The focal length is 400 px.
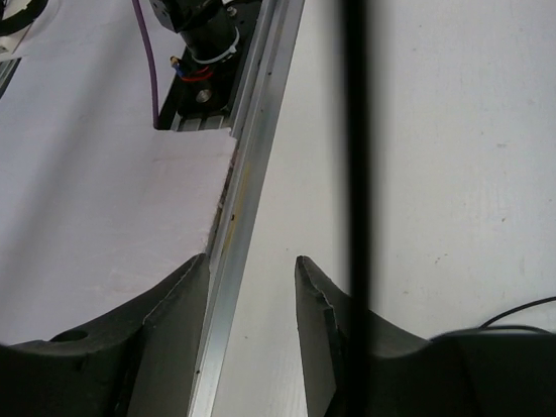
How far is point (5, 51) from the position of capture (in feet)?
2.43

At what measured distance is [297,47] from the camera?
46.9cm

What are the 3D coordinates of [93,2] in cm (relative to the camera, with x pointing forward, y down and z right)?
(74.0, -38.7, -34.7)

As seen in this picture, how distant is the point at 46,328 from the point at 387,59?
0.44 meters

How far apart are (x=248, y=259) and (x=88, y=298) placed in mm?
173

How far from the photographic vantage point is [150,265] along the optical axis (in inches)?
14.92

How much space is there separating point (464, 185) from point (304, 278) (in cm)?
24.2

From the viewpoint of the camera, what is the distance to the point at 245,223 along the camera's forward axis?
0.37 meters

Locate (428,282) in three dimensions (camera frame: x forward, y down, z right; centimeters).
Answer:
(28.8, 5.4, 10.9)

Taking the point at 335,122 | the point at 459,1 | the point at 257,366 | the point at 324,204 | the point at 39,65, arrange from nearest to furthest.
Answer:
the point at 257,366
the point at 324,204
the point at 335,122
the point at 459,1
the point at 39,65

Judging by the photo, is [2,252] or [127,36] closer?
[2,252]

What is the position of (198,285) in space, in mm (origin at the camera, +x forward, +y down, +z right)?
(124, 24, -25)

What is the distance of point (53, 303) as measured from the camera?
396mm

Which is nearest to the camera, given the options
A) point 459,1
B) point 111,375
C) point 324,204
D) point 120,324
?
point 111,375

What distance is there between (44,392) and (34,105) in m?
0.71

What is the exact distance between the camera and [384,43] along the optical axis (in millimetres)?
424

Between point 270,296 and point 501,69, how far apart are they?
0.29 metres

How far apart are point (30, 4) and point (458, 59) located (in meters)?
0.76

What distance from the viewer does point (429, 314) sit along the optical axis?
0.28 metres

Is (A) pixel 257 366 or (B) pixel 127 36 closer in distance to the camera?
(A) pixel 257 366

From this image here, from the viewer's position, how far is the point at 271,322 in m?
0.31

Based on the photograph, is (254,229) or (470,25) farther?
(470,25)

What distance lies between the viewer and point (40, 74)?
66.9 cm
